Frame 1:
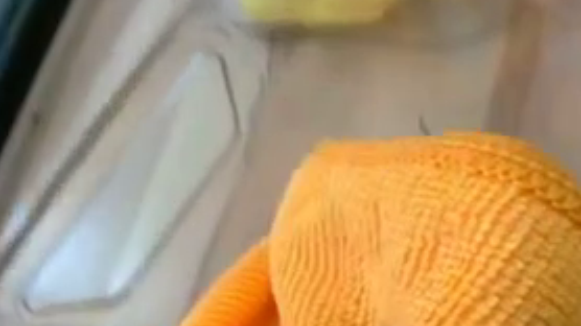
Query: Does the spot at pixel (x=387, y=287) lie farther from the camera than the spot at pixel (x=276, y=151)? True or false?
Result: false
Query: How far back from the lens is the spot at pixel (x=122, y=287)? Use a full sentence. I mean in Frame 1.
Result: The camera depth at the spot at pixel (x=122, y=287) is 27.6 centimeters.
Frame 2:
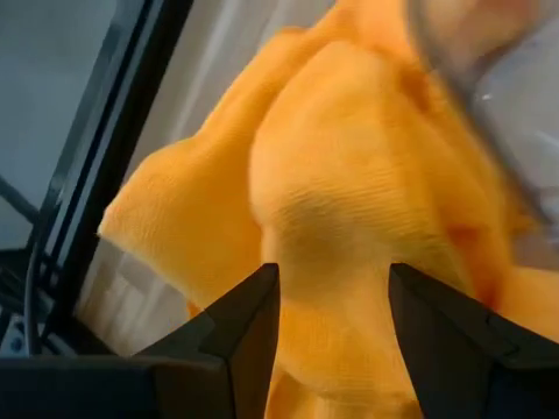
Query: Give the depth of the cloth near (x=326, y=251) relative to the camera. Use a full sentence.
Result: Along the camera's viewing axis, the cloth near (x=326, y=251) is 12.2 centimeters out.
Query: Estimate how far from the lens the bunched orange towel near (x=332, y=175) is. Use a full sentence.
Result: The range from the camera to the bunched orange towel near (x=332, y=175) is 11.4 centimeters.
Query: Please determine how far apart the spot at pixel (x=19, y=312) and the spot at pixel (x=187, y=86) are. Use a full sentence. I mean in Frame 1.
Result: Taking depth into account, the spot at pixel (x=19, y=312) and the spot at pixel (x=187, y=86) are 12.1 centimeters apart.
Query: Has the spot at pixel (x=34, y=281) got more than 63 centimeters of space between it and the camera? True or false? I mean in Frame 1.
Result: false
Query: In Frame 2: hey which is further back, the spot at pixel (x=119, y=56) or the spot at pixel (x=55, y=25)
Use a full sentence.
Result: Seen from the camera, of the spot at pixel (x=119, y=56) and the spot at pixel (x=55, y=25) the further one is the spot at pixel (x=55, y=25).
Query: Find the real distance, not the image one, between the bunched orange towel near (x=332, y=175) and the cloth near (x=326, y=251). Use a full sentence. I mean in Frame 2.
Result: The straight-line distance between the bunched orange towel near (x=332, y=175) and the cloth near (x=326, y=251) is 2.5 centimeters.
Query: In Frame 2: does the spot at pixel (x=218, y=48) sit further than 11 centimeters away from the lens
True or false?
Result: true
